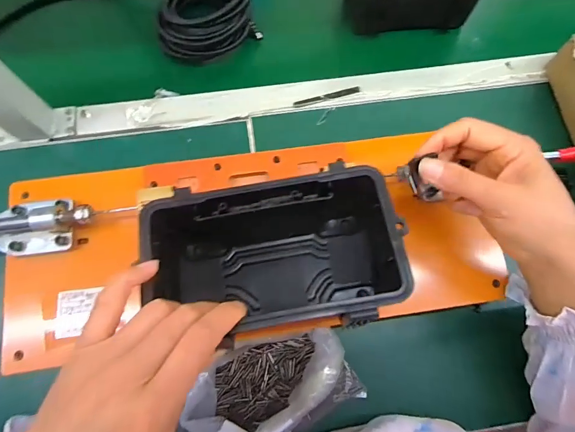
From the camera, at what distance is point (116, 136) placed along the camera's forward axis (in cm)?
46.7

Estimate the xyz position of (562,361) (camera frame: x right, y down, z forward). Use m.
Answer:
(0.239, 0.126, 0.316)

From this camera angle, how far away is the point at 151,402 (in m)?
0.191

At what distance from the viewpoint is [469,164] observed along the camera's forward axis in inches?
11.89

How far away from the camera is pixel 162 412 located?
195 mm

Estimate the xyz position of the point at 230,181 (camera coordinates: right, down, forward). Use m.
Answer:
(-0.054, -0.033, 0.346)

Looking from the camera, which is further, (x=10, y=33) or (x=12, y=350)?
(x=10, y=33)

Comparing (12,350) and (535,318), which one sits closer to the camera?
(535,318)

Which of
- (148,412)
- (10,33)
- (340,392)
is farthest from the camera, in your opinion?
(10,33)

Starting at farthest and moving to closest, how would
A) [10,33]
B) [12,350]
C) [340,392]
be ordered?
[10,33], [340,392], [12,350]

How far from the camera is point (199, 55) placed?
1.633 ft

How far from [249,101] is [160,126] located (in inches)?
4.64

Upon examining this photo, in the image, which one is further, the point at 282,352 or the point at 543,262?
the point at 282,352

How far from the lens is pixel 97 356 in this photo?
0.209m

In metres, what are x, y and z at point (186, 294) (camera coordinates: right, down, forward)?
(-0.080, 0.063, 0.295)

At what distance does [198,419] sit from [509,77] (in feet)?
1.828

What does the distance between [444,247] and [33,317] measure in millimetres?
402

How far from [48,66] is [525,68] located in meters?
0.688

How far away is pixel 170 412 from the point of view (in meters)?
0.201

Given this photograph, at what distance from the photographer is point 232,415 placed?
375mm

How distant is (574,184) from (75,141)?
62.7cm

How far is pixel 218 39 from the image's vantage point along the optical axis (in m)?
0.488

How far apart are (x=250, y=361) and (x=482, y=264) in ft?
0.848
